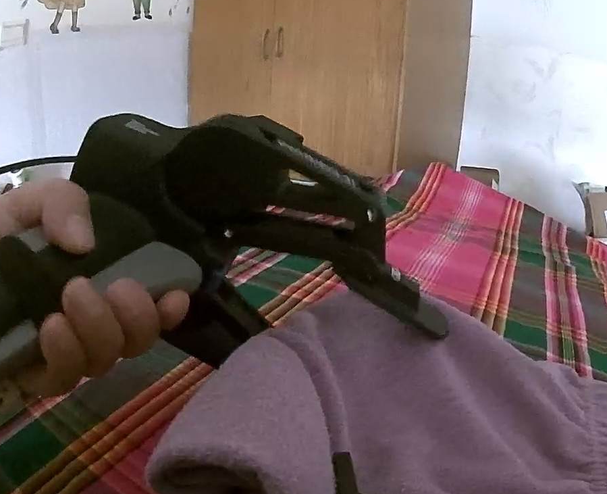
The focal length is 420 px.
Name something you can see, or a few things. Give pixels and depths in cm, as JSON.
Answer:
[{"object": "soft lilac fleece garment", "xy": [484, 422], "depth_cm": 15.1}, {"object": "pink-and-green plaid bed cover", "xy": [585, 274], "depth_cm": 43.1}]

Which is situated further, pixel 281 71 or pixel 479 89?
pixel 479 89

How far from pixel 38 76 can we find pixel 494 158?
60.97 inches

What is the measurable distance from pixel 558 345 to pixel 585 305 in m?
0.117

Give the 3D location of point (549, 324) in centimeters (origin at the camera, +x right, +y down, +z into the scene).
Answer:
(21.0, 5.4, 30.6)

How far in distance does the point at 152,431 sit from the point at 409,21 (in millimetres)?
1088

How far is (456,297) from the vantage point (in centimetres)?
33.9

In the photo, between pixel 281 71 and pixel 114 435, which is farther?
pixel 281 71

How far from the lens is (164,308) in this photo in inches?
5.40

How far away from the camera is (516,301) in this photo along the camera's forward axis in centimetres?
34.1

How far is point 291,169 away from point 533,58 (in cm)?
151.3

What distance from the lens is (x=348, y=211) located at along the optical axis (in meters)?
0.164

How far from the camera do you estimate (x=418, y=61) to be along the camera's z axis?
103.9 cm

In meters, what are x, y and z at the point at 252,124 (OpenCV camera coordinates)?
(-0.019, -0.046, 0.149)

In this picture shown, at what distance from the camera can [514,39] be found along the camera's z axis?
48.94 inches

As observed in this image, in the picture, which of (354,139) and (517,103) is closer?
(354,139)

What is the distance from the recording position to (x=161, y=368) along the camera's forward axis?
0.767ft

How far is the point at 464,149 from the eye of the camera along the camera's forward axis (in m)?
1.489
